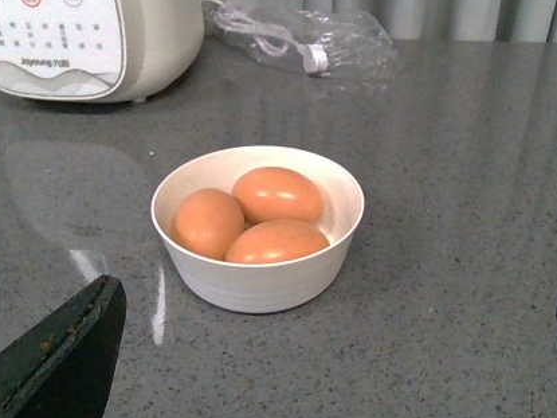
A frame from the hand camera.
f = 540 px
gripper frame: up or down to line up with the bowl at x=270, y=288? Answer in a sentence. Move the gripper down.
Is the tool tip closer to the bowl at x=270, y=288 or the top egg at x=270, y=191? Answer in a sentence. The bowl is the closer one.
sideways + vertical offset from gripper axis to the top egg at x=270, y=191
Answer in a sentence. Shift 19 mm left and 103 mm down.
